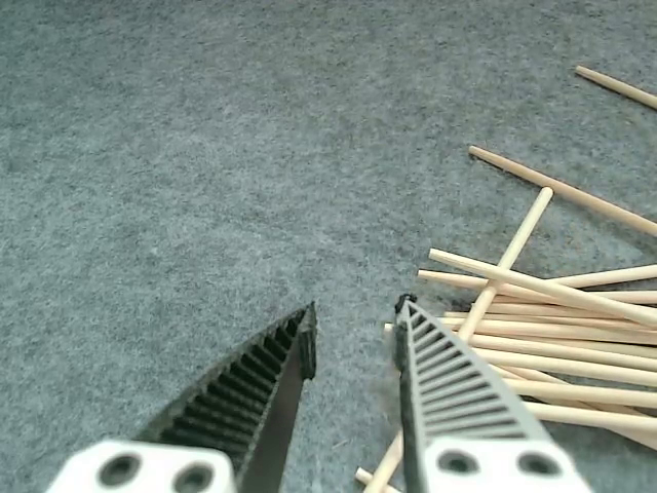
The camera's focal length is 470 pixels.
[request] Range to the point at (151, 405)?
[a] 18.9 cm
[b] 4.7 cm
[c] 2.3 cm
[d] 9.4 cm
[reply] a
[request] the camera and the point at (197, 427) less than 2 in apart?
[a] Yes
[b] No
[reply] b
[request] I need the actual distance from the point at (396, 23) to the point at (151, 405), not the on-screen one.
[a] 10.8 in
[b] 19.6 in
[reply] a
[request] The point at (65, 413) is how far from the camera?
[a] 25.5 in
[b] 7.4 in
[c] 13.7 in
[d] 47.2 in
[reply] b
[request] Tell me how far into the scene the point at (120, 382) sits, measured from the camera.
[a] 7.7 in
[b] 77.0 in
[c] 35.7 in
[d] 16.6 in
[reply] a
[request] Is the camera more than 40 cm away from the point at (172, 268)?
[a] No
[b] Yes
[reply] a
